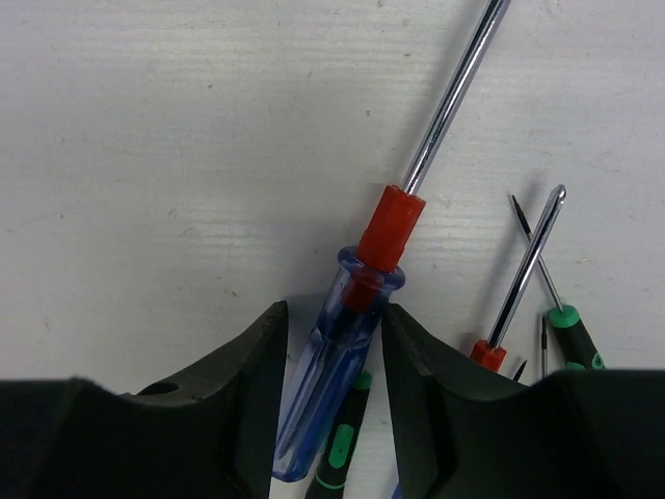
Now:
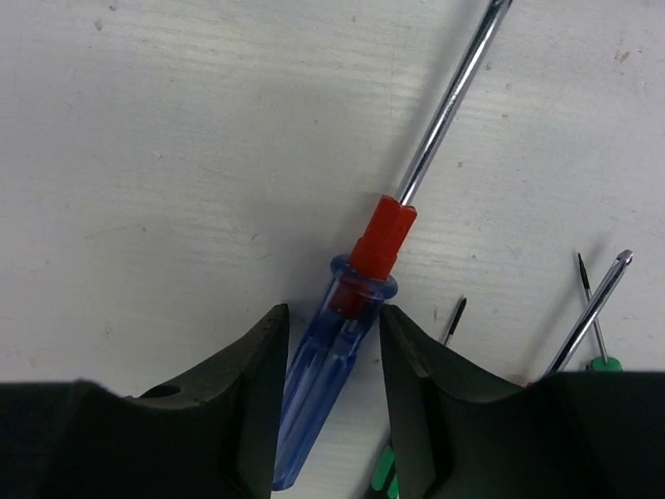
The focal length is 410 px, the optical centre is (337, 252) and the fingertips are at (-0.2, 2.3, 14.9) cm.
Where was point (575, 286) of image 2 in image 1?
[517, 232]
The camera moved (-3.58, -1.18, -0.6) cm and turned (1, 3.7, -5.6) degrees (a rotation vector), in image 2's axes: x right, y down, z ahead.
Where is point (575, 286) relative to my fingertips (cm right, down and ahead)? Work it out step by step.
Match in image 1: (517, 232)
Lens distortion: small
Corrected for the turn = (517, 232) rotated by (-1, -3.7, 5.6) degrees = (487, 256)
Parallax in x = 487 - 575 = -88 px
Pixels from centre = 487 - 337 = 150 px
Depth = (focal length * move right - pixels from centre * move ahead) / parallax = (410 * (-3.58) - 150 * (-0.6)) / (-88) = (-1467.8 - (-90)) / (-88) = -1377.8 / (-88) = 15.7 cm
Right of the camera = (x - centre x) * depth / focal length = (575 - 337) * 15.7 / 410 = 9.1 cm
Down from the camera = (y - centre y) * depth / focal length = (286 - 252) * 15.7 / 410 = 1.3 cm
Offset = (right, down, depth) - fingertips = (9.1, 1.3, 15.7) - (-0.2, 2.3, 14.9) = (9.3, -1.0, 0.8) cm
If I closed now, would that point be between the fingertips? no
